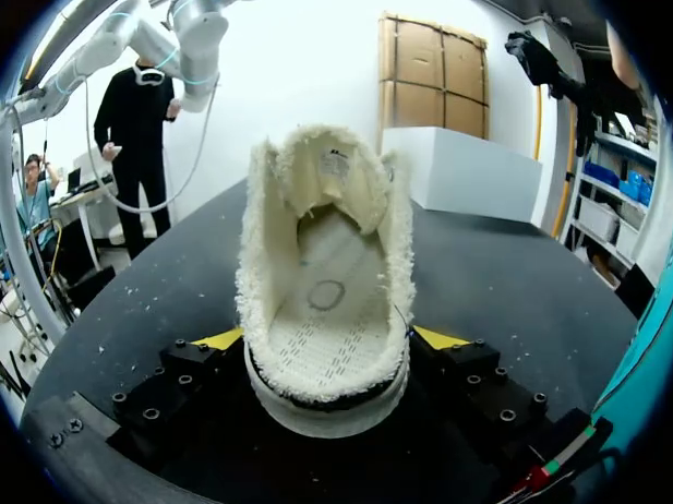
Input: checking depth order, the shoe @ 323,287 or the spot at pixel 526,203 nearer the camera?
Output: shoe @ 323,287
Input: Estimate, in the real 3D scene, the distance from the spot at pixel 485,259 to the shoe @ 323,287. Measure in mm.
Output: 194
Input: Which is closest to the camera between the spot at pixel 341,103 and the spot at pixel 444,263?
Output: spot at pixel 444,263
